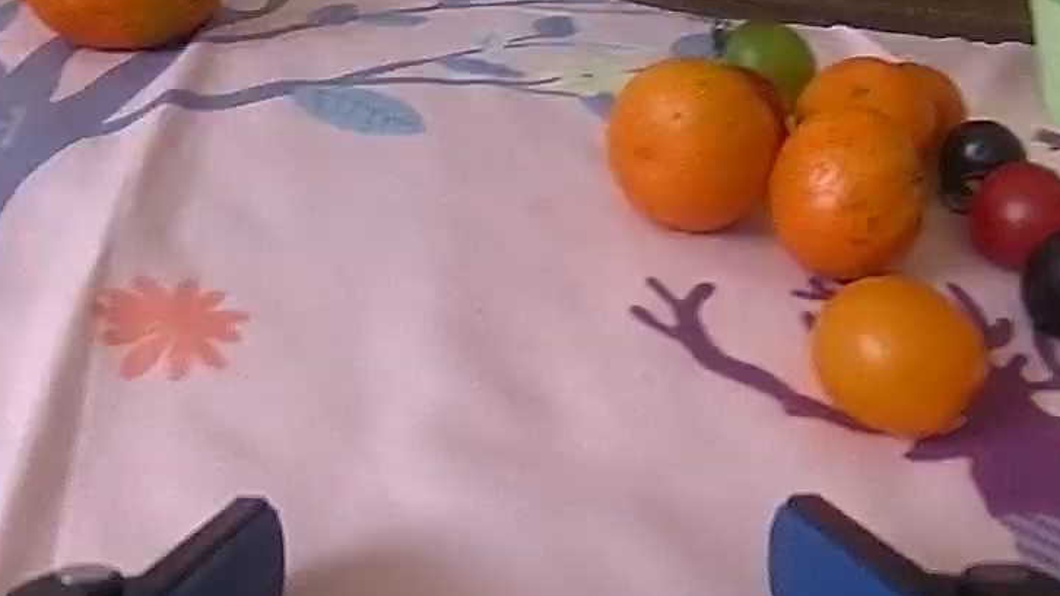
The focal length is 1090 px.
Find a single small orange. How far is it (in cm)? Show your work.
Pixel: (895, 333)
Opposite edges: (854, 419), (939, 291)
Size in the image = sqrt((939 - 854)**2 + (419 - 291)**2) = 154 px
Physical size ~ 3.0 cm
Distance = focal length * physical size / size in the image = 1090 * 3.0 / 154 = 21.2 cm
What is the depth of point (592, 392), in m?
0.21
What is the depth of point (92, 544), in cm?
16.3
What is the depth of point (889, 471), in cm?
19.5
